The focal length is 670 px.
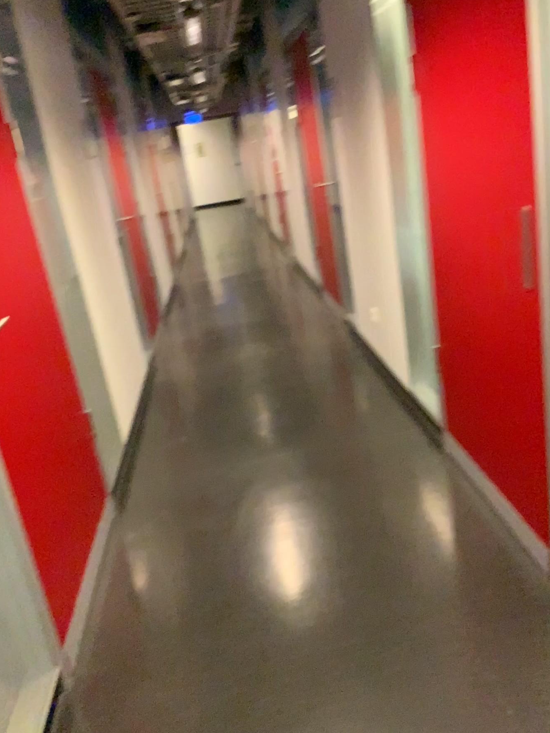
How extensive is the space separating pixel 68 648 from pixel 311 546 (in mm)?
883

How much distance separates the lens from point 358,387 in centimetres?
386

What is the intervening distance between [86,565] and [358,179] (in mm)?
2313

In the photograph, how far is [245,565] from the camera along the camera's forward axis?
7.90ft

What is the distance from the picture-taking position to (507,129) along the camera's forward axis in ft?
5.64

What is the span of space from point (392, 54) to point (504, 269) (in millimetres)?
1072

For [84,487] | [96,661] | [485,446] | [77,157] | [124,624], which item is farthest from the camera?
[77,157]

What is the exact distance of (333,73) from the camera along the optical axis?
11.5 ft

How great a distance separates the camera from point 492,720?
1642mm

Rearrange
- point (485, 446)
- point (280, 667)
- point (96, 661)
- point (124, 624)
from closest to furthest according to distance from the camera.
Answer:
point (280, 667) < point (96, 661) < point (124, 624) < point (485, 446)

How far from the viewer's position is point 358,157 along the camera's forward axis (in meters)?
3.43

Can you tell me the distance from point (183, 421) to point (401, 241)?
1594mm

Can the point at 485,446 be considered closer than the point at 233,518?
Yes

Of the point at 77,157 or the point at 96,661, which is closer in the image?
the point at 96,661

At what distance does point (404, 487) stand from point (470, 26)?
67.0 inches

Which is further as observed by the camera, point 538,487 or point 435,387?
point 435,387

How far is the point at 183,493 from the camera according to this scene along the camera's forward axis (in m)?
3.01

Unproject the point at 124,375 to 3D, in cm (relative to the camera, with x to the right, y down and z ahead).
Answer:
(-94, 5, 415)

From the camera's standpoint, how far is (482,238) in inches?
79.3

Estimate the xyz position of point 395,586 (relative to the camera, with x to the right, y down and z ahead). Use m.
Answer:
(0.39, 0.71, 2.16)

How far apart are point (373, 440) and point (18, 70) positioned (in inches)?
90.8

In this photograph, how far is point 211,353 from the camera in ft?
16.2

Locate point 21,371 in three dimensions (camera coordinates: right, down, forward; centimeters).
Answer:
(-83, 2, 219)
